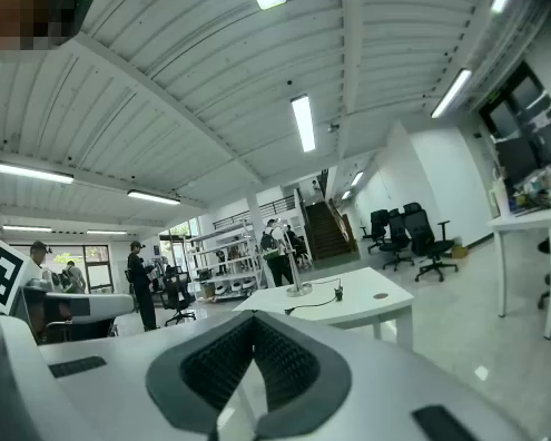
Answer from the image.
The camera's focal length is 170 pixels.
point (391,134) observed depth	3.2 metres
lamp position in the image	(296,277)
